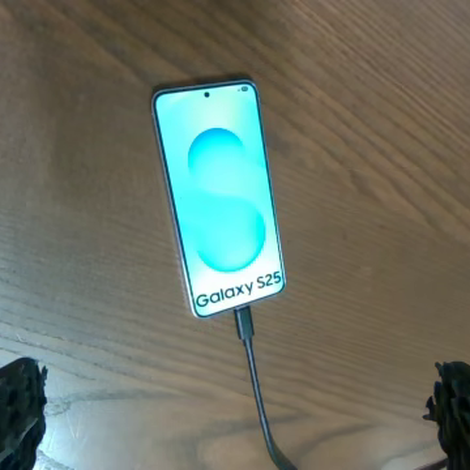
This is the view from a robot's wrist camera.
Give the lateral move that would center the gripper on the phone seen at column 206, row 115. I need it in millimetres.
Just about 19 mm to the left.
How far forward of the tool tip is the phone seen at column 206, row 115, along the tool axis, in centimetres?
Estimated 19.7 cm.
